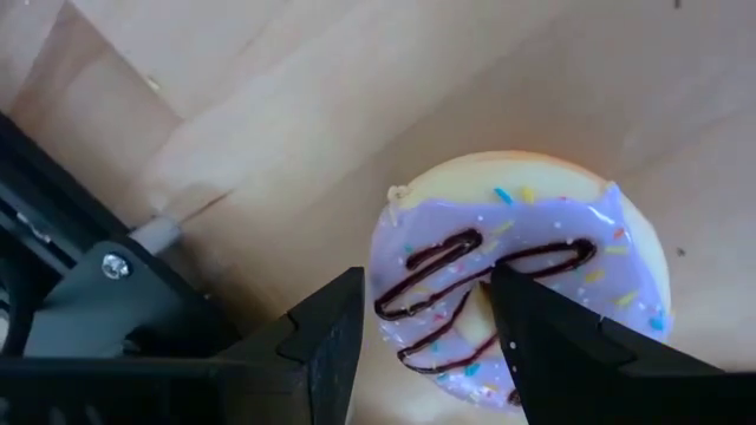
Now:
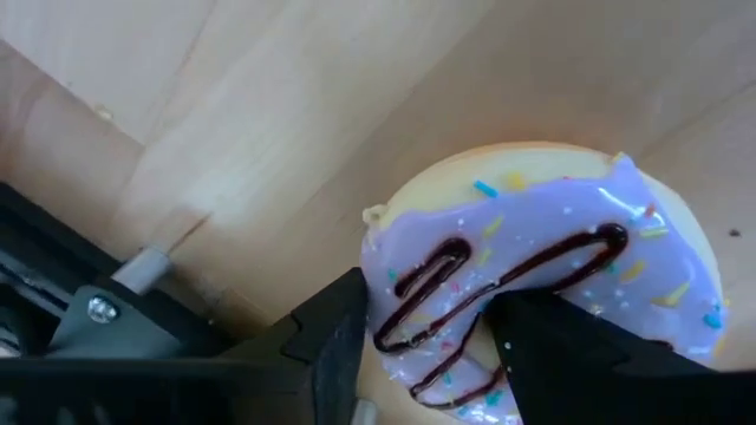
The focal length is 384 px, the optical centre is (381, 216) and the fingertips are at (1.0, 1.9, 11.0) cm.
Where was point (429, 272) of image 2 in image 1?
[441, 252]
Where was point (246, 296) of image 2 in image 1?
[249, 275]
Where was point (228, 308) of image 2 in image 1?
[228, 285]
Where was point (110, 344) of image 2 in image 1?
[116, 301]
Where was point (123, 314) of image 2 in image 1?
[135, 273]
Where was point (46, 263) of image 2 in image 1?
[61, 218]
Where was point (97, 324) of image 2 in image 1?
[108, 279]
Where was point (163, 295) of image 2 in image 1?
[165, 265]
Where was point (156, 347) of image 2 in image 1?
[161, 308]
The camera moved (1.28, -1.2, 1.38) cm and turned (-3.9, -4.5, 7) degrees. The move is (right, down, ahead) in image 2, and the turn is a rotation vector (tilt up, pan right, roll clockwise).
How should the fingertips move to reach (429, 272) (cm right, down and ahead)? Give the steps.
Same point in image 1: (441, 252)
Lens distortion: small
With the camera's turn undone = (441, 252) rotated by (3.9, 4.5, -7) degrees = (474, 217)
Parallax in y = 217 − 272 = -55 px
Pixels from centre = 217 − 216 = 1 px
Depth = (focal length × move down − pixels from centre × move ahead) / parallax = (384 × (-1.2) − 1 × 1.38) / (-55) = (-460.8 − 1.38) / (-55) = -462.18 / (-55) = 8.4 cm
Right of the camera = (x − centre x) × depth / focal length = (429 − 381) × 8.4 / 384 = 1.1 cm
Down from the camera = (y − centre y) × depth / focal length = (272 − 216) × 8.4 / 384 = 1.2 cm
Offset = (right, down, depth) − fingertips = (1.1, 1.2, 8.4) − (1.0, 1.9, 11.0) = (0.1, -0.7, -2.6) cm
Would the fingertips close on that exact spot? maybe
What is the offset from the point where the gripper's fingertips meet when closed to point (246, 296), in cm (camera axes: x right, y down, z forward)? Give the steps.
Same point in image 1: (249, 275)
Lens distortion: small
With the camera's turn undone = (249, 275) rotated by (3.9, 4.5, -7) degrees = (289, 261)
Parallax in x = 289 − 246 = 43 px
Pixels from centre = 289 − 381 = -92 px
Depth = (focal length × move right − pixels from centre × move ahead) / parallax = (384 × 1.28 − (-92) × 1.38) / 43 = (491.52 − (-126.96)) / 43 = 618.48 / 43 = 14.4 cm
Right of the camera = (x − centre x) × depth / focal length = (246 − 381) × 14.4 / 384 = -5.1 cm
Down from the camera = (y − centre y) × depth / focal length = (296 − 216) × 14.4 / 384 = 3.0 cm
Offset = (right, down, depth) − fingertips = (-5.1, 3.0, 14.4) − (1.0, 1.9, 11.0) = (-6.1, 1.1, 3.4) cm
Would the fingertips close on that exact spot? no
